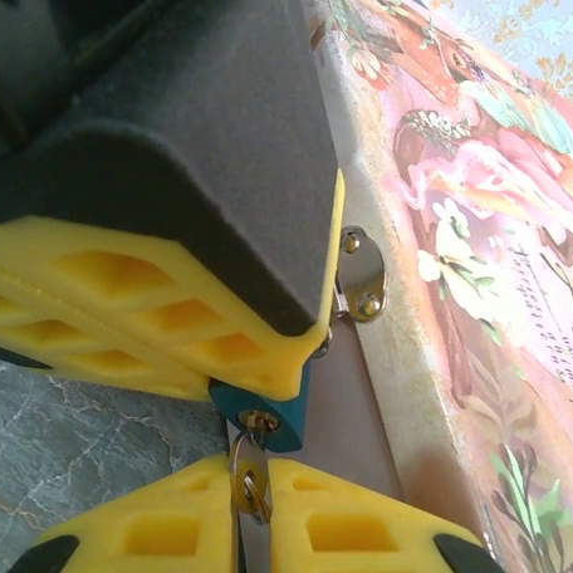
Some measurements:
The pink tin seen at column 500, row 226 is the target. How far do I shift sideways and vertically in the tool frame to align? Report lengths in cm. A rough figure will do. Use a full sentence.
To line the gripper up with the pink tin seen at column 500, row 226 in its own frame, it should move 7 cm right and 3 cm up.
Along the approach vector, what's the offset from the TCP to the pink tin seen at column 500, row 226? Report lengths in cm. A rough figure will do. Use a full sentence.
The pink tin seen at column 500, row 226 lies ahead of the gripper tips, along the gripper axis, by 7 cm.
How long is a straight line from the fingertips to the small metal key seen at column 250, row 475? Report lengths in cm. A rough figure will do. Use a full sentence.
The small metal key seen at column 250, row 475 is located 1 cm from the end effector's fingertips.
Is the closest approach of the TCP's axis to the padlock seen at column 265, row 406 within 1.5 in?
yes
